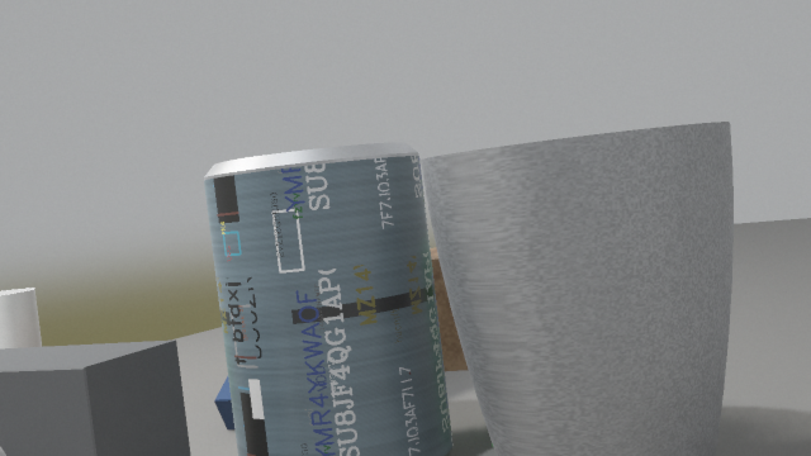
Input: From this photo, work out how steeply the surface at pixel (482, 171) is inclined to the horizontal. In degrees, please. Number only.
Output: 87
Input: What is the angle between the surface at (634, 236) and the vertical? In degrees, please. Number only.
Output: 5
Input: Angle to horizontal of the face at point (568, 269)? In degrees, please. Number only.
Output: 83
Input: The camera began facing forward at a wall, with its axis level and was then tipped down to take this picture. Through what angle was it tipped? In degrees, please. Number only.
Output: 2
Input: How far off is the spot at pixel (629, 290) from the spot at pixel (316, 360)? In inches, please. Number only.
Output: 4
